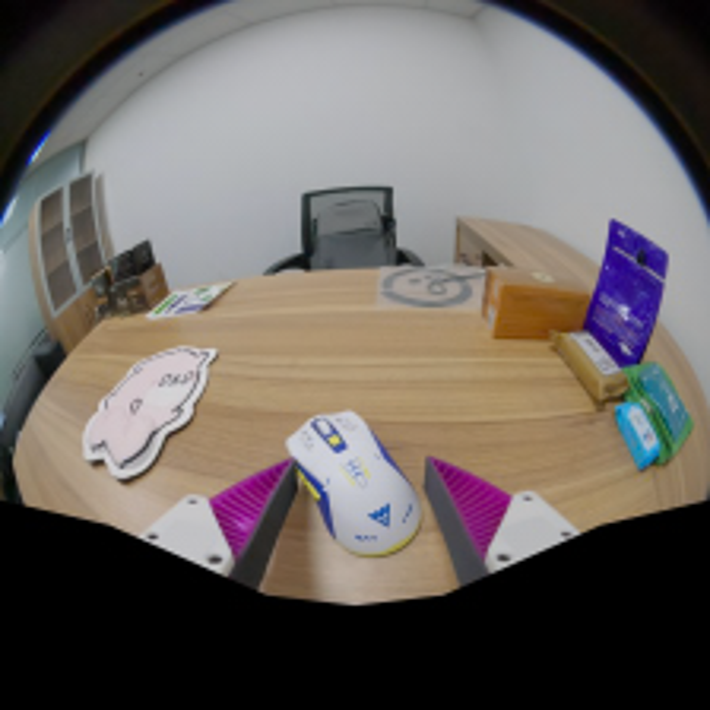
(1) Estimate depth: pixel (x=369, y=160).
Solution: 127.4 centimetres.
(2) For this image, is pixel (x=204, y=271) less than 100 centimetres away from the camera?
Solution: No.
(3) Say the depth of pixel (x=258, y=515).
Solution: 9.4 centimetres.
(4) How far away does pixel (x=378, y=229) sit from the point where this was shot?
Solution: 102.4 centimetres.
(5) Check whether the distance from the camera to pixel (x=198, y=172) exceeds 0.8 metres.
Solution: Yes.
